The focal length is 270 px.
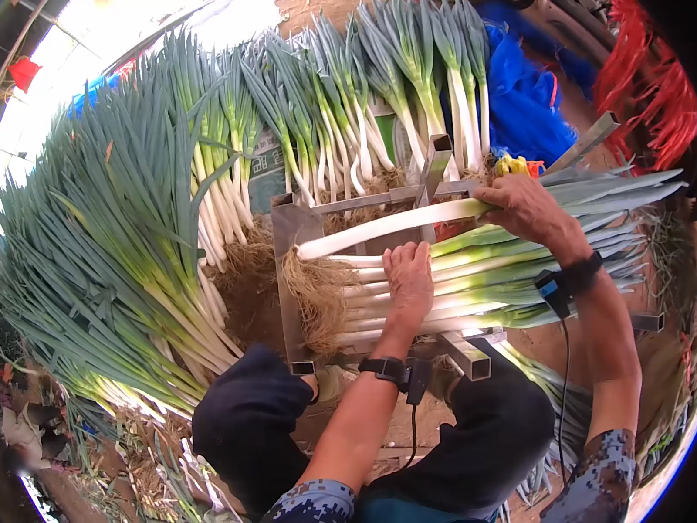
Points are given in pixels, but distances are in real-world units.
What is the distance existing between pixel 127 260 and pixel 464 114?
0.999 meters

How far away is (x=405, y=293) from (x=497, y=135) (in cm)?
62.1

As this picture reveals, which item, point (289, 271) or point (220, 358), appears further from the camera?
point (220, 358)

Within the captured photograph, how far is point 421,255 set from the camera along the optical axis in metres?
0.466

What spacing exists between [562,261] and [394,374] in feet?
0.909

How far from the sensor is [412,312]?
16.33 inches

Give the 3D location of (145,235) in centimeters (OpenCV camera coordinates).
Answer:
(-52.4, -7.0, 54.8)

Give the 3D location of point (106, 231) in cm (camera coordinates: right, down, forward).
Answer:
(-61.6, -8.0, 47.3)

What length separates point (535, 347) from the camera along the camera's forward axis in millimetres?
629

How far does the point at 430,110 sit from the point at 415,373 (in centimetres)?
67.3

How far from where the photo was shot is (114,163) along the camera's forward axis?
46.8 cm

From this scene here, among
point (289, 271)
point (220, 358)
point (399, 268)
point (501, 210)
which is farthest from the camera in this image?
point (220, 358)

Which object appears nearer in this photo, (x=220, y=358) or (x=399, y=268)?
(x=399, y=268)

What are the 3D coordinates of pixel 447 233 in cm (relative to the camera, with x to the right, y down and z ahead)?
(26.4, -7.5, 67.9)

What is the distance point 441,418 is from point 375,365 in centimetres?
46.7

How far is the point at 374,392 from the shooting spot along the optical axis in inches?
13.21

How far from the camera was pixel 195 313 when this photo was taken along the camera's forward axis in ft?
2.101

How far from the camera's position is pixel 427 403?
0.646 meters

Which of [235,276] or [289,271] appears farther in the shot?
[235,276]

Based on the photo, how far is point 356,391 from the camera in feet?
1.119

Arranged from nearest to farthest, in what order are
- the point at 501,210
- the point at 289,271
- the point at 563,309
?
the point at 563,309, the point at 501,210, the point at 289,271

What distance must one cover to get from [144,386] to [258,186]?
0.735 metres

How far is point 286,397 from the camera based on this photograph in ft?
1.282
